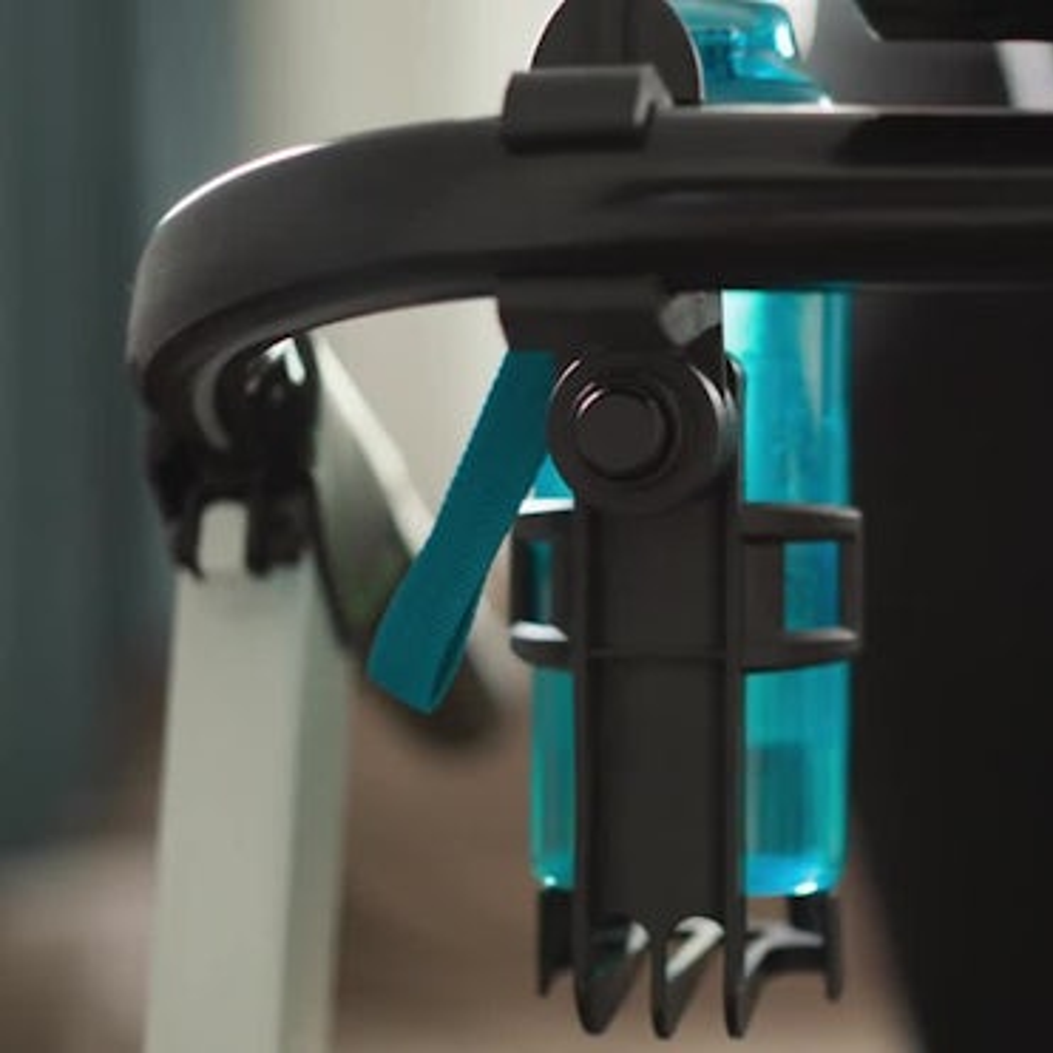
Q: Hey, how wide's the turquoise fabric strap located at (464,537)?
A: 15 mm
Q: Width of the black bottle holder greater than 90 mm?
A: nope
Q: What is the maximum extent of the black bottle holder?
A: 157 mm
